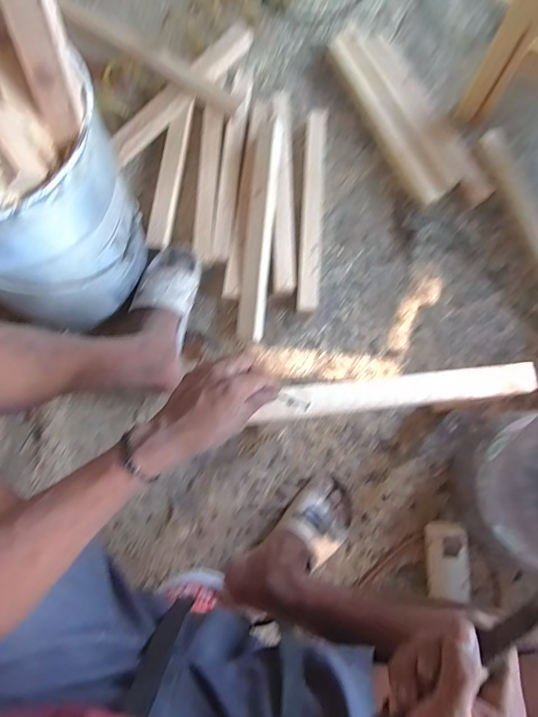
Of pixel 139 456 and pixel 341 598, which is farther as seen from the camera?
pixel 341 598

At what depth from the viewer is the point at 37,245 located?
1.620ft

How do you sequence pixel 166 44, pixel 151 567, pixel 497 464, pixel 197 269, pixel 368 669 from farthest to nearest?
pixel 166 44, pixel 197 269, pixel 151 567, pixel 497 464, pixel 368 669

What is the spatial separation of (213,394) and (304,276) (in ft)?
1.433

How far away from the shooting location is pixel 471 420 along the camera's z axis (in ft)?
2.443

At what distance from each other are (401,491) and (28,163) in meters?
0.702

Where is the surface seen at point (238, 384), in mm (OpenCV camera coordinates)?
(-30, 25, 410)

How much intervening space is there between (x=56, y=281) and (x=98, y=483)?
32.3cm

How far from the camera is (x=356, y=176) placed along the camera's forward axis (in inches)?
34.18

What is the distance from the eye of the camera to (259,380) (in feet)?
1.415

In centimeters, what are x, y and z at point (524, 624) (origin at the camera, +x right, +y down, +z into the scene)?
(16.8, 17.5, 27.5)

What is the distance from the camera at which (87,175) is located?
0.489 metres

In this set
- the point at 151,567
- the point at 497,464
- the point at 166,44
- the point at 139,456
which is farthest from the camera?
the point at 166,44

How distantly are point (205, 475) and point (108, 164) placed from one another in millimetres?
500

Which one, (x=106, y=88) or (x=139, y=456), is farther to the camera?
(x=106, y=88)

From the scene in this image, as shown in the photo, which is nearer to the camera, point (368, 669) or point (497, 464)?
point (368, 669)

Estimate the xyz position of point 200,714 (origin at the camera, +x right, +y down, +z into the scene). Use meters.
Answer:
(-0.064, 0.331, 0.388)

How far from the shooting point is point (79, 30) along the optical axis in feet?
2.557

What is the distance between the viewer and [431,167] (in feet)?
2.758

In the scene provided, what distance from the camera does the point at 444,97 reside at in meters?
0.907

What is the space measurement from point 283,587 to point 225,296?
18.79 inches

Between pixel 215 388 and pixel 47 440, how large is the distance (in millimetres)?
466

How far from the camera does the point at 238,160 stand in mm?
838
